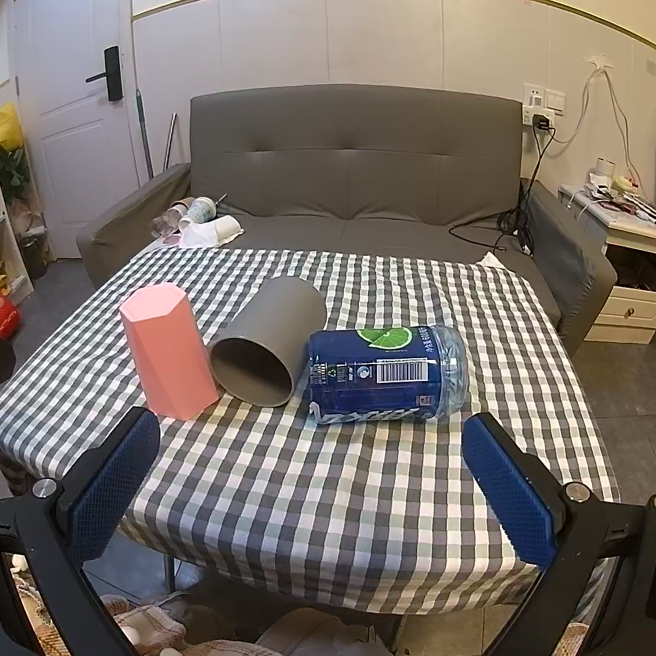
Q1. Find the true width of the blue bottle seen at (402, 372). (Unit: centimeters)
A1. 6.6

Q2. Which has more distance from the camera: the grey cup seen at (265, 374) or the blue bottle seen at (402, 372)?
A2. grey cup

